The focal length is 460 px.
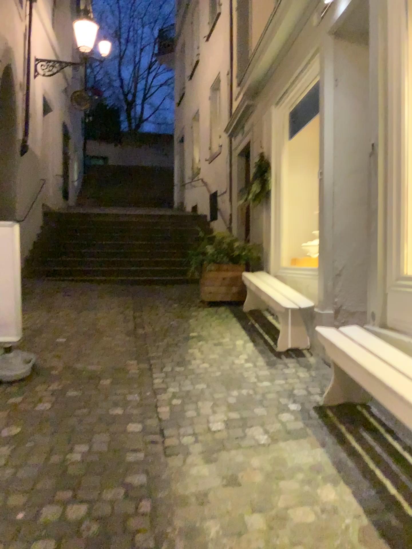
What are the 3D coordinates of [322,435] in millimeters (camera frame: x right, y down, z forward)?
(637, 911, 2486)

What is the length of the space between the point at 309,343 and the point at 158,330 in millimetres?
1581

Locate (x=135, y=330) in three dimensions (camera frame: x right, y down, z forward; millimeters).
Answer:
(-722, 638, 4707)

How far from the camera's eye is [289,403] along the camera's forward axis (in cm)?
290

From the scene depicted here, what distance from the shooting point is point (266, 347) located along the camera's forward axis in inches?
161

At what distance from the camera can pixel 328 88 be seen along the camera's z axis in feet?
12.1

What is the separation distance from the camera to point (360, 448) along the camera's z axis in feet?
7.64

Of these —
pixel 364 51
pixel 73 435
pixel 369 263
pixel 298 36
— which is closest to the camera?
pixel 73 435

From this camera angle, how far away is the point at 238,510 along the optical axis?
6.28ft

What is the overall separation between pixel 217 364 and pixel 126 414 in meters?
1.05

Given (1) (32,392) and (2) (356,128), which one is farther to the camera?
(2) (356,128)

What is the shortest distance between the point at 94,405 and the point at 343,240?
231 centimetres

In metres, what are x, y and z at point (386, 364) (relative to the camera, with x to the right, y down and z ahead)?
(0.85, 0.45, 2.14)

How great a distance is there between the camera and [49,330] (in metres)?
4.51

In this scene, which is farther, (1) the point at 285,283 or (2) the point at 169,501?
(1) the point at 285,283

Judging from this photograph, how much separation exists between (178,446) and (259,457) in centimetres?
44

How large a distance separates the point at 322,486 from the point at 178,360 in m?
1.94

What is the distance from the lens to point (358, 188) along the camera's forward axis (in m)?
3.70

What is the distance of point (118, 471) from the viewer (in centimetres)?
220

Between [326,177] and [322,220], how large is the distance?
1.18ft

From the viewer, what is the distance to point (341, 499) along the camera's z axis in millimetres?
1931

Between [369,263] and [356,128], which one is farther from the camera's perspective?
[356,128]

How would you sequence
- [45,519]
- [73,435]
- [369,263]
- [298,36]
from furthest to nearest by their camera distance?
[298,36] > [369,263] > [73,435] > [45,519]
